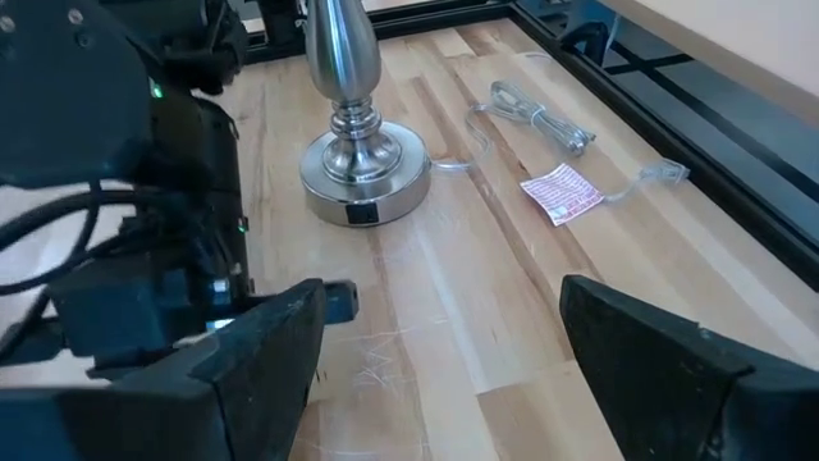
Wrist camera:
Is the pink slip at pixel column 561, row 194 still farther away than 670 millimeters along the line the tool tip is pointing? no
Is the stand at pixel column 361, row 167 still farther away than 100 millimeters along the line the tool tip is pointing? yes
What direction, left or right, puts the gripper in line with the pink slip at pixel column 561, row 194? right
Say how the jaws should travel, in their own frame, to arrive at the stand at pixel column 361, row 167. 5.2 centimeters left / 2.4 centimeters down / 27.7 centimeters forward
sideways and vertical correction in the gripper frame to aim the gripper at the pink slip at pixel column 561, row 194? 13.4 centimeters right / 5.0 centimeters down
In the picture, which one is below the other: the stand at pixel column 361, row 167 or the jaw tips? the jaw tips
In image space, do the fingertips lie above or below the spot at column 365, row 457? above
